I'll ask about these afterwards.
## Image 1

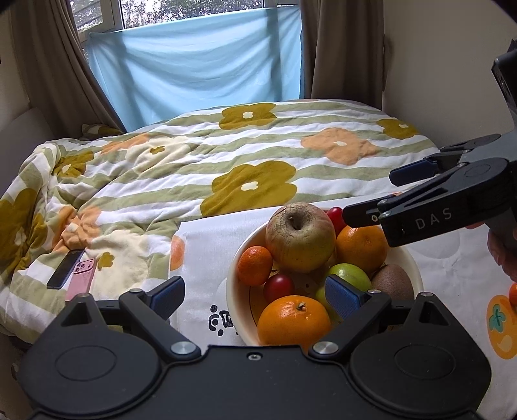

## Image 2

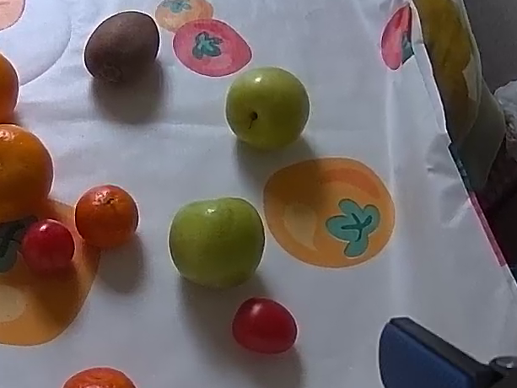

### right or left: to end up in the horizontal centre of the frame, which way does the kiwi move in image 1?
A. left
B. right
A

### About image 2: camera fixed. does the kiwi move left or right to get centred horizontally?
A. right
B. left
A

